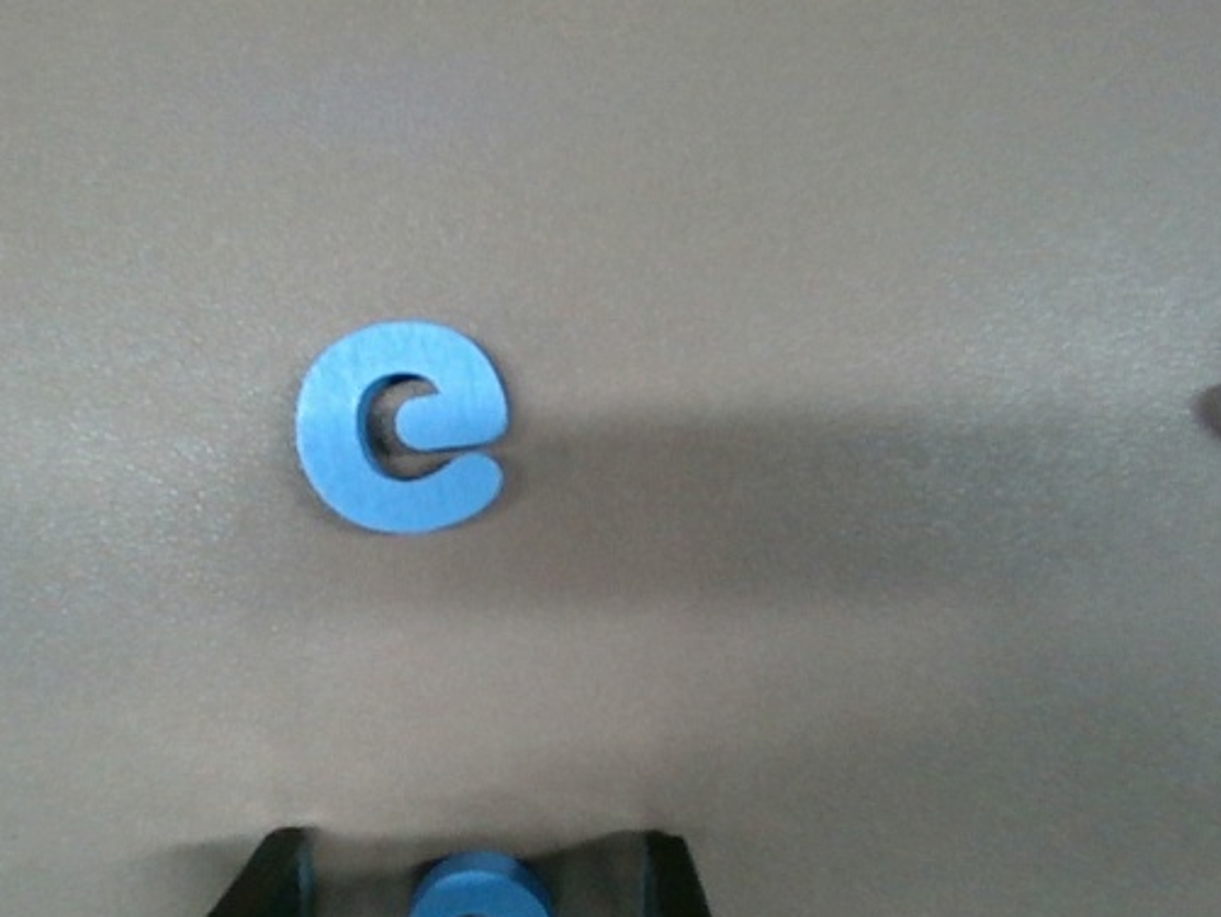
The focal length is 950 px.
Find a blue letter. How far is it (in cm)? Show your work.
Location: (395, 351)
Edge pixels: (297, 426), (504, 426)
Size in pixels = 504 - 297 = 207 px
Actual size ~ 3.1 cm
Distance = focal length * actual size / size in pixels = 950 * 3.1 / 207 = 14.2 cm
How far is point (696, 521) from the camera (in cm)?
15.0
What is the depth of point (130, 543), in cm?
14.9
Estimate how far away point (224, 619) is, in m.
0.150
